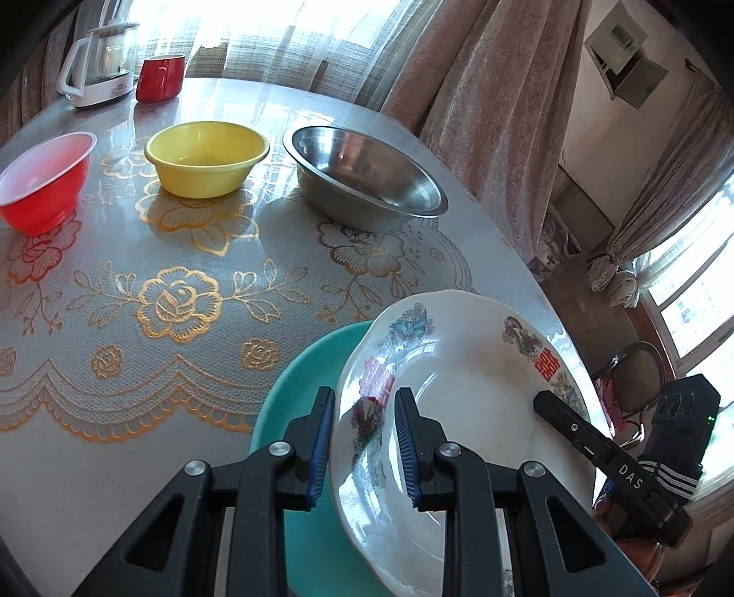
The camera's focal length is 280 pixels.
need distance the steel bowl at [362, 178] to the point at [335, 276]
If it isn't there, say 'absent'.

14.9 cm

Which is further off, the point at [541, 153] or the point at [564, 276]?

the point at [564, 276]

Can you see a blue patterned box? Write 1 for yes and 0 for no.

0

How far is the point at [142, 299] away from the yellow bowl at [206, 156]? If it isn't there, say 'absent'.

17.6 cm

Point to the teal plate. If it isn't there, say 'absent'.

[298, 381]

